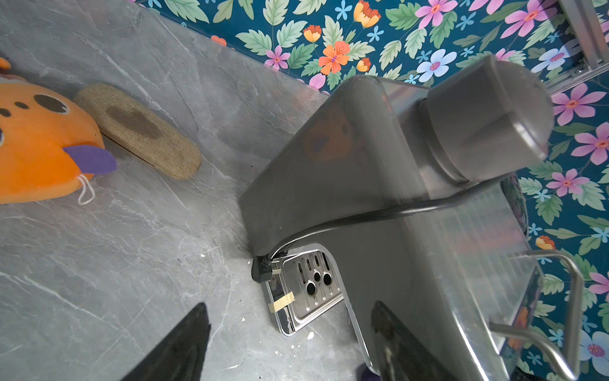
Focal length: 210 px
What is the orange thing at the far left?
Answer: It looks like an orange plush toy with dark spots and a purple part.
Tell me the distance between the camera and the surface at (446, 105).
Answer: approximately 5 in
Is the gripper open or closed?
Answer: It is open.
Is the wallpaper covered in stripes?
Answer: No, the wallpaper has a pattern of flowers and leaves.
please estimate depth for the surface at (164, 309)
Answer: approximately 10 in
